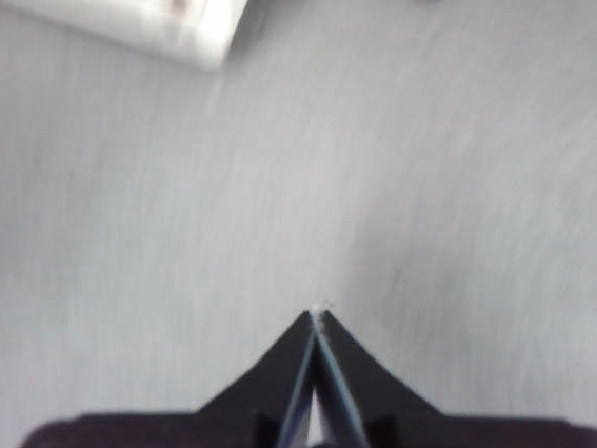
point (575, 304) camera range:
39 centimeters.
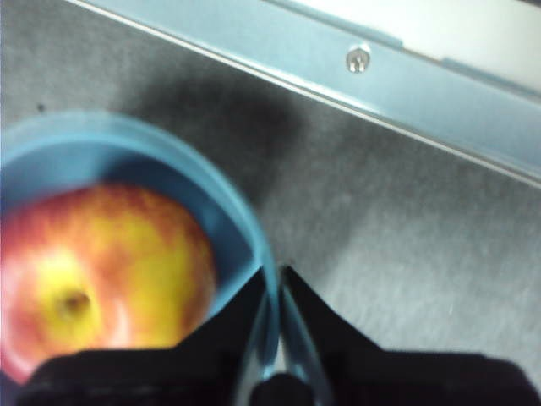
point (459, 286) camera range:
15 centimeters.
